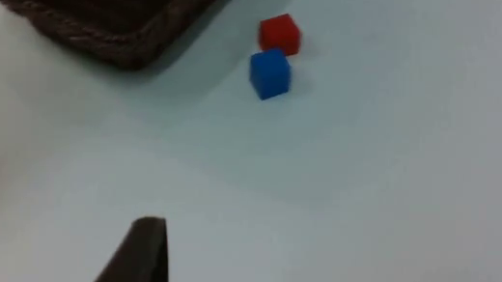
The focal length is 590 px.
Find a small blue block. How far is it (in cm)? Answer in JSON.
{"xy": [268, 69], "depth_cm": 50.2}
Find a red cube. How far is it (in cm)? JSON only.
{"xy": [280, 33], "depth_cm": 53.4}
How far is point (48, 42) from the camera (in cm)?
58.1
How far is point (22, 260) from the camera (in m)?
0.426
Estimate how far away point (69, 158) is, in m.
0.485
